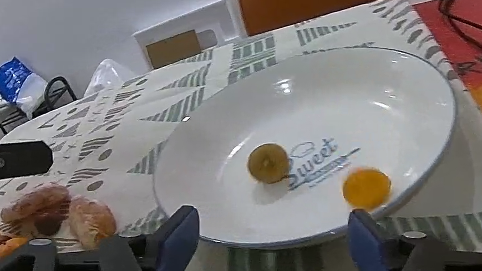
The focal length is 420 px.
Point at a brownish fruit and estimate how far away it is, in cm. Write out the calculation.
Location: (269, 164)
Opposite edges: (248, 163), (289, 163)
Size in the image = 289 - 248 = 41 px
Physical size ≈ 2.7 cm
Distance from the camera = focal length × physical size / size in the image = 420 × 2.7 / 41 = 27.7 cm
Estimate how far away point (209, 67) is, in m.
0.511
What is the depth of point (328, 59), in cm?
33.8
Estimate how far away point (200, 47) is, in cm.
179.6
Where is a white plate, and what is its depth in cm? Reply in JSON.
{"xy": [343, 109], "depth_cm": 31.7}
